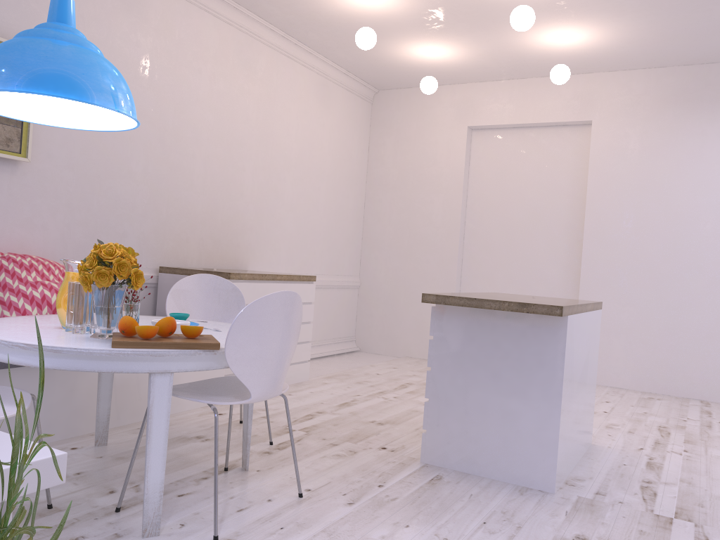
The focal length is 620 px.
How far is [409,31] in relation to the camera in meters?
5.21

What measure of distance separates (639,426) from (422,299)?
223 cm

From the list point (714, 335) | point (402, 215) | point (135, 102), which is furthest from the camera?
point (402, 215)

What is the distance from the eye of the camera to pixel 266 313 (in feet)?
7.25

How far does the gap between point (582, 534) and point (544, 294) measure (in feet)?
13.3

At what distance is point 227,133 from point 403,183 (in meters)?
2.40

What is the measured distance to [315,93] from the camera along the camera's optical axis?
19.8ft

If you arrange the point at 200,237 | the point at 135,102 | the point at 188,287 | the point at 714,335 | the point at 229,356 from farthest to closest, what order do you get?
the point at 714,335
the point at 200,237
the point at 135,102
the point at 188,287
the point at 229,356

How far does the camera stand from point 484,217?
6.52 meters

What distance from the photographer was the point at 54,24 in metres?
2.12

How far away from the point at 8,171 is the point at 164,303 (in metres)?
1.34

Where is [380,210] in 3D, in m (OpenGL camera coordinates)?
(0.22, 0.66, -6.96)

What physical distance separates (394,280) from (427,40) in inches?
101

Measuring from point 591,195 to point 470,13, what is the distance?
7.06 ft

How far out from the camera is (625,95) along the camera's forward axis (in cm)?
576

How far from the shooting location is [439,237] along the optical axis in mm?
6605

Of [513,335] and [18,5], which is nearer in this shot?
[513,335]

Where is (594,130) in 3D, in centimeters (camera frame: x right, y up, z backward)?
(221, 132, -588)

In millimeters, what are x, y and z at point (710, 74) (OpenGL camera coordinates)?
(3052, 1699, -5430)

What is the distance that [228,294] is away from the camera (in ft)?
11.5

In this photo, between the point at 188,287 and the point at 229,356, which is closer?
the point at 229,356

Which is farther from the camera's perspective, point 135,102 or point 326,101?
point 326,101

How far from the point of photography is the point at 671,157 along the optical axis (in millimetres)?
5559
